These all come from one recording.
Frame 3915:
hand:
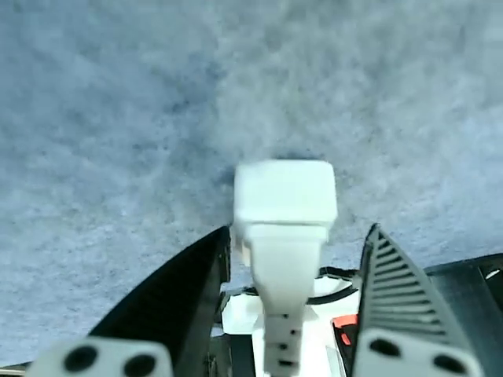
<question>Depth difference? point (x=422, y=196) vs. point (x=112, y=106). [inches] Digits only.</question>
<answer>2.4</answer>
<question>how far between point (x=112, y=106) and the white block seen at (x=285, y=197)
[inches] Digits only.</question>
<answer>2.1</answer>
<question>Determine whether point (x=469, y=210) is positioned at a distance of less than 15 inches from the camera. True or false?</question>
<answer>true</answer>
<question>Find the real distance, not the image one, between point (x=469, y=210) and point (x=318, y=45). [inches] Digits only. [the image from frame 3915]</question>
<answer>5.1</answer>
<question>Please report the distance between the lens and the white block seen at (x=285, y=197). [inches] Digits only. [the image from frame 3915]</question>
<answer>4.3</answer>
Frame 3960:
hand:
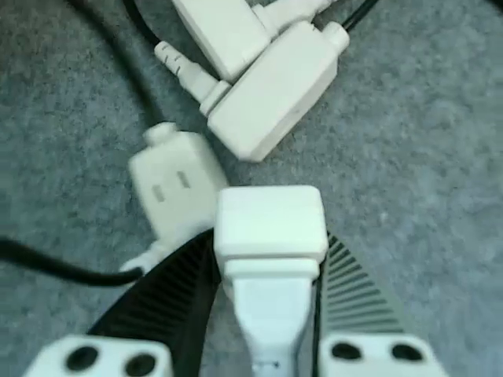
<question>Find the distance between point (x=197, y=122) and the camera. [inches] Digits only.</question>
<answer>6.3</answer>
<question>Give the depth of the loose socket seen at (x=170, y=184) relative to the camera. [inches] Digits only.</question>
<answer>5.3</answer>
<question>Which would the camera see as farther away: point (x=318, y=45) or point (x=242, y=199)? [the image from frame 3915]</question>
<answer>point (x=242, y=199)</answer>
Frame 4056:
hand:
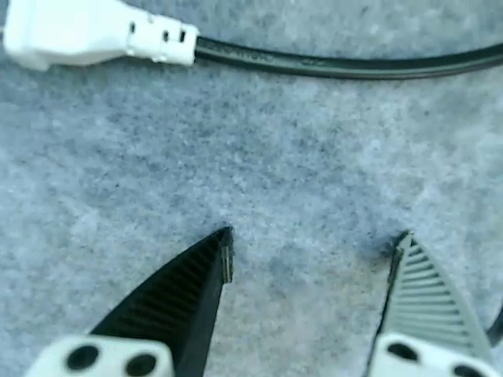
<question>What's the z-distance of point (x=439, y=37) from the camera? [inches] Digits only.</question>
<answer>3.5</answer>
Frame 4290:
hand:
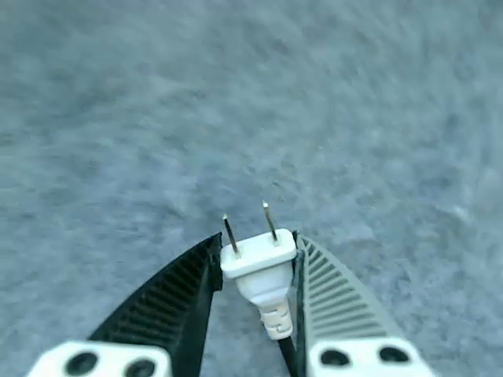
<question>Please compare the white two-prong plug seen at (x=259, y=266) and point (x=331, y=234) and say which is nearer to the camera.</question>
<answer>white two-prong plug seen at (x=259, y=266)</answer>
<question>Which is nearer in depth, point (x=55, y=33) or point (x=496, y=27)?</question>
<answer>point (x=496, y=27)</answer>
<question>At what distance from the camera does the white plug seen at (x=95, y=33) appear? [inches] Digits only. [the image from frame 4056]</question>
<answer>3.1</answer>
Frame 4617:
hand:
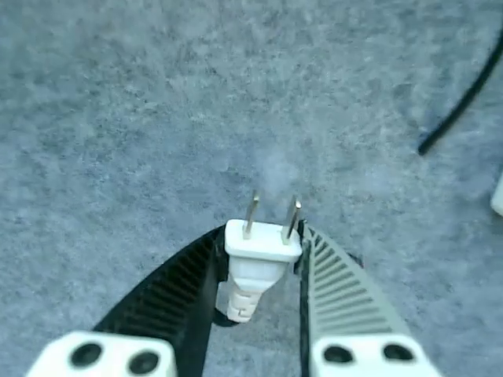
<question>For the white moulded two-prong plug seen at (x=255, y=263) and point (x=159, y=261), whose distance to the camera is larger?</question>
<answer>point (x=159, y=261)</answer>
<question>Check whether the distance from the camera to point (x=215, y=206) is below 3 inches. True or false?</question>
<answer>false</answer>
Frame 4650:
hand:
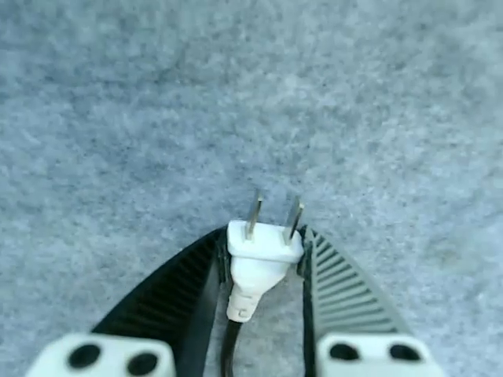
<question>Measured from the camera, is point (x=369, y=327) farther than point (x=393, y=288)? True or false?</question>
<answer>false</answer>
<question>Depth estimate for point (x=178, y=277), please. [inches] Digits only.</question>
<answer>4.0</answer>
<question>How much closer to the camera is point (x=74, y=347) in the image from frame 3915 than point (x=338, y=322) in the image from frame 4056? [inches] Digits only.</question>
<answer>2.3</answer>
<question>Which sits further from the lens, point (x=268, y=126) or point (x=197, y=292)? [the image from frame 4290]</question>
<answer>point (x=268, y=126)</answer>
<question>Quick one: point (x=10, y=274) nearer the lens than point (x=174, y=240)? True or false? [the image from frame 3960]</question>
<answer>false</answer>
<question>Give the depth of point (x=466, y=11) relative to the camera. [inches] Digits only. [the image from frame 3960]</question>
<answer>5.7</answer>
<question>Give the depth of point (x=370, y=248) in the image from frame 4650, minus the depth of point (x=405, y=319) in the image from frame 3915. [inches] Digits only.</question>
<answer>1.7</answer>
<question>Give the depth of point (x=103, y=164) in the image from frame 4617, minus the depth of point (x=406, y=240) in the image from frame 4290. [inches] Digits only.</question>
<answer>0.9</answer>
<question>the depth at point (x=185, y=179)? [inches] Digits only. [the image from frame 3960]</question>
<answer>5.3</answer>
